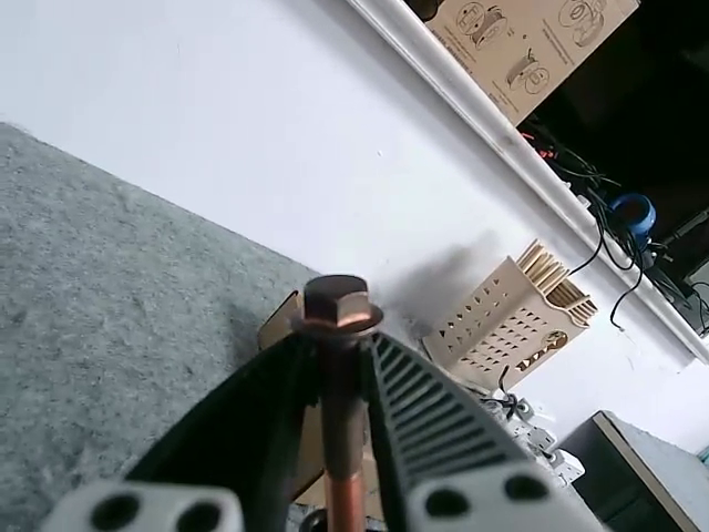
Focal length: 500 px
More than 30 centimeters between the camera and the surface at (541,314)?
yes
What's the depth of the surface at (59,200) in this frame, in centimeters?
35.3 centimeters
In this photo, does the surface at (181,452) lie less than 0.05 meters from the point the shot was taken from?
no
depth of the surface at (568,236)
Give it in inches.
28.0 inches
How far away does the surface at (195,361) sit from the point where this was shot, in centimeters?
32.3 centimeters
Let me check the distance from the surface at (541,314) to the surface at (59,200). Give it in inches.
20.5 inches
